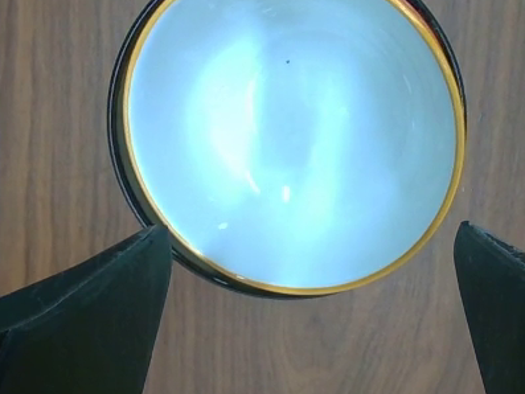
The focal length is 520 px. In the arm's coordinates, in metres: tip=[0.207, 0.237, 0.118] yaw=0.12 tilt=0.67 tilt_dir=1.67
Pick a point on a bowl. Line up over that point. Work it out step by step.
Bowl: at (247, 157)
Where the gripper would land: (310, 204)
Offset right in the picture: about -0.022 m
Offset up in the picture: about 0.016 m
Picture right, in the arm's axes = (cos(yaw), sin(yaw)) = (cos(0.12), sin(0.12)) = (0.993, 0.120)
Picture up, in the arm's axes = (-sin(yaw), cos(yaw)) = (-0.120, 0.993)
Move = offset right * picture right + offset up * picture up = -0.022 * (0.993, 0.120) + 0.016 * (-0.120, 0.993) = (-0.024, 0.013) m
New position = tip + move = (0.207, 0.237) + (-0.024, 0.013) = (0.183, 0.250) m
Length of the move = sqrt((-0.024)^2 + 0.013^2) = 0.027 m
Lined up to begin with (within 0.02 m)? 0.027 >= 0.02, so no
